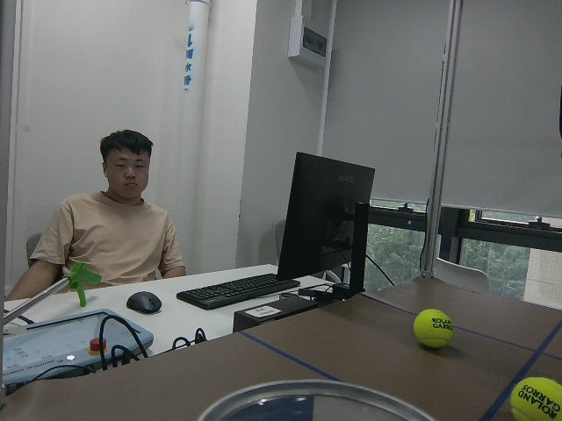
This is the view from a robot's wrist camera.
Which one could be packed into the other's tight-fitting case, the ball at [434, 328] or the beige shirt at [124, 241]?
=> the ball
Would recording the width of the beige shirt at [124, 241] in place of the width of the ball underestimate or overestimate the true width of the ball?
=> overestimate
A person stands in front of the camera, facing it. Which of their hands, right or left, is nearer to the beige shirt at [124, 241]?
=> right
